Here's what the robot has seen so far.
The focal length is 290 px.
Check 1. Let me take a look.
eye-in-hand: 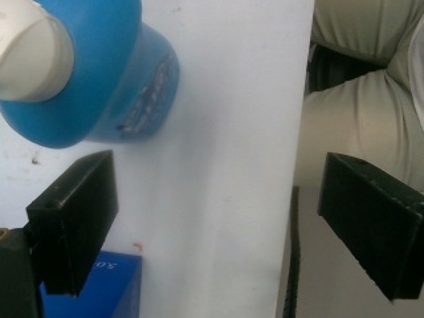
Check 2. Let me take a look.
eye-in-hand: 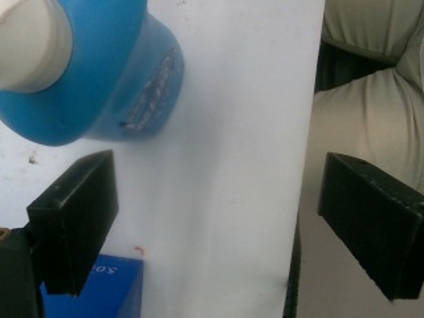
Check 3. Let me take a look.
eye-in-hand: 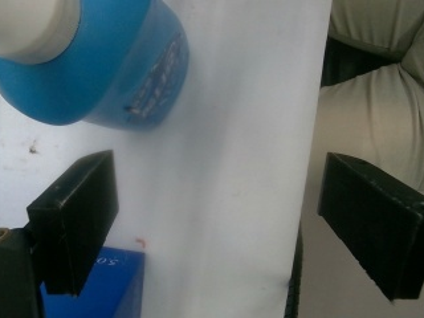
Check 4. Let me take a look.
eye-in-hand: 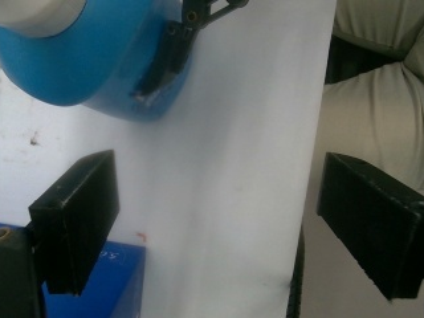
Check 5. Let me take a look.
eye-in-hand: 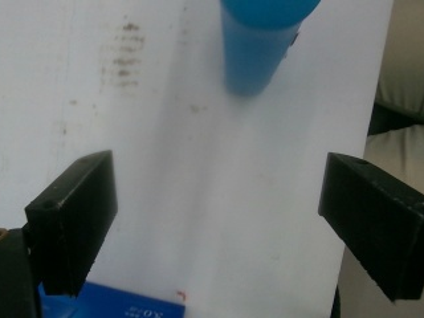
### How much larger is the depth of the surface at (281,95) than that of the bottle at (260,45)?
approx. 0.133 m

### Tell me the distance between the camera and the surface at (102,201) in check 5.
approx. 0.090 m

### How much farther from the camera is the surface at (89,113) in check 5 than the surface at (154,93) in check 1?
0.090 m

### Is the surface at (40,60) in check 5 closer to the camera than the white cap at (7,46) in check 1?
no

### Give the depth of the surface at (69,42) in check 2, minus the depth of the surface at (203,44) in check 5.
-0.189 m

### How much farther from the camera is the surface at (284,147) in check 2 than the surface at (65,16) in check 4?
0.185 m

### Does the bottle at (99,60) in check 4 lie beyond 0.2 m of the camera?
no

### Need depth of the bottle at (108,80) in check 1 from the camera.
approx. 0.116 m

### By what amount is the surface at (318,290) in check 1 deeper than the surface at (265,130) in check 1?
approx. 0.669 m

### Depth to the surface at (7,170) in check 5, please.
approx. 0.290 m

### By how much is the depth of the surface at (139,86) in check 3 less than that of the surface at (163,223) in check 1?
0.140 m

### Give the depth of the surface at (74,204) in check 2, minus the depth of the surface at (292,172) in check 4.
-0.194 m

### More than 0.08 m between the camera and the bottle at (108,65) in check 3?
yes

